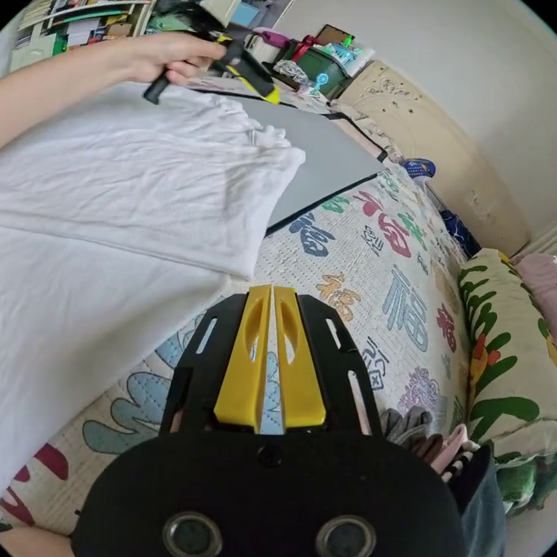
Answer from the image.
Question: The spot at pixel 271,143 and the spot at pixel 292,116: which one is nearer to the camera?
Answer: The spot at pixel 271,143 is closer to the camera.

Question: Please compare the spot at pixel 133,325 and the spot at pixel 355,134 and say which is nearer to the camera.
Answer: Looks like the spot at pixel 133,325.

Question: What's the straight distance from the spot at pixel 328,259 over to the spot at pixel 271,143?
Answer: ~646mm

